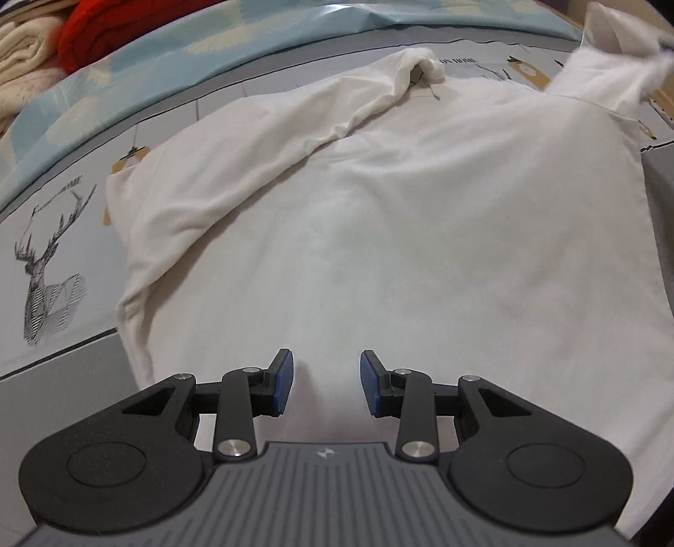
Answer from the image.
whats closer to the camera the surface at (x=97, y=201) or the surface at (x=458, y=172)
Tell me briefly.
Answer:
The surface at (x=458, y=172) is closer to the camera.
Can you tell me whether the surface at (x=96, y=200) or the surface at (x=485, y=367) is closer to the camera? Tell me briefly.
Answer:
Going with the surface at (x=485, y=367).
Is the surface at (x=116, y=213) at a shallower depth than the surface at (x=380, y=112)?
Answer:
yes
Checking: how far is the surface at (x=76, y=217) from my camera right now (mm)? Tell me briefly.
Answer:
Estimated at 284 millimeters.
